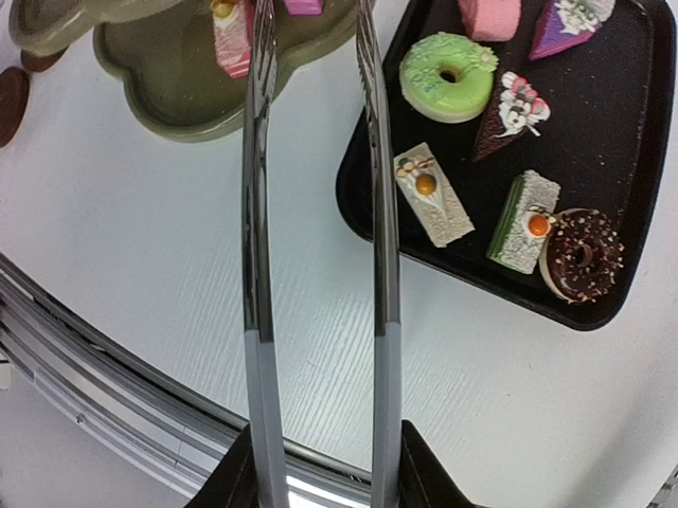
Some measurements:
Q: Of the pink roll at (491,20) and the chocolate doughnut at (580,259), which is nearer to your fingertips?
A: the chocolate doughnut
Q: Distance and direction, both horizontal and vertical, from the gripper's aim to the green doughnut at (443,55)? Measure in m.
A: right: 0.081 metres / up: 0.115 metres
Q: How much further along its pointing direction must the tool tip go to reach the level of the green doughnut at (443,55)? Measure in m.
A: 0.197 metres
